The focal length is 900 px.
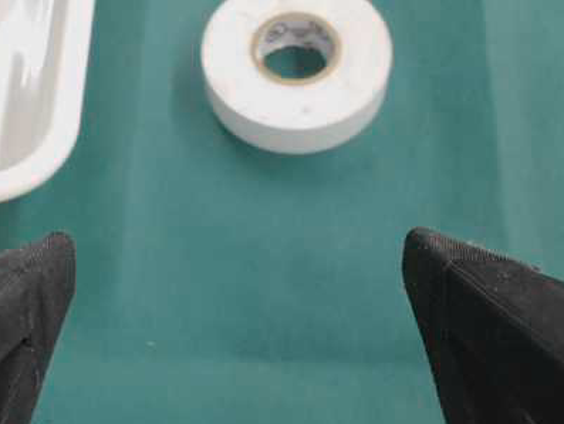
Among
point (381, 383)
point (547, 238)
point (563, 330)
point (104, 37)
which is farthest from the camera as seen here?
point (104, 37)

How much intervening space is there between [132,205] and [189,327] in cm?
5.6

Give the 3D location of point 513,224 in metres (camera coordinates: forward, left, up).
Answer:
(0.352, -0.088, -0.005)

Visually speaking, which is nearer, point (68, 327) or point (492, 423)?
point (492, 423)

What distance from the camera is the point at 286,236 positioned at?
348 mm

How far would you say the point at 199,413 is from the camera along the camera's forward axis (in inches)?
12.44

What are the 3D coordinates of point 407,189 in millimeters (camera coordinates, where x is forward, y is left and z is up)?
(358, -49, 9)

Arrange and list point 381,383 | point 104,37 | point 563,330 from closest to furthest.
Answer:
point 563,330
point 381,383
point 104,37

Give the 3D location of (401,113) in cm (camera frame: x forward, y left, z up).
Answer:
(37.4, -4.9, 4.0)

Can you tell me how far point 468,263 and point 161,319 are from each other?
0.209 metres

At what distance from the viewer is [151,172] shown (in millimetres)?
359

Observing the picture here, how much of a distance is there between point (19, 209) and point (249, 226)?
0.298 feet

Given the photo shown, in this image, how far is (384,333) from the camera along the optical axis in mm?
331

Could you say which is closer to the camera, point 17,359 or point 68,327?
point 17,359

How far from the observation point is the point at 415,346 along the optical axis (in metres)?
0.329

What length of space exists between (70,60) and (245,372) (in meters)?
0.131

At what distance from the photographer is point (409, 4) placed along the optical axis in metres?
0.399

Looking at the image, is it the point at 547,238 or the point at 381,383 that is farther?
the point at 547,238

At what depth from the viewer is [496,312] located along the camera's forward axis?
119 mm

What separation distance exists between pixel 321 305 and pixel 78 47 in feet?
0.433

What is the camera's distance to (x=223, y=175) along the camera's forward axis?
0.360m

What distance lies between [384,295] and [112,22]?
0.169m

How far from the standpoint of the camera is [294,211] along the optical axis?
1.159 ft
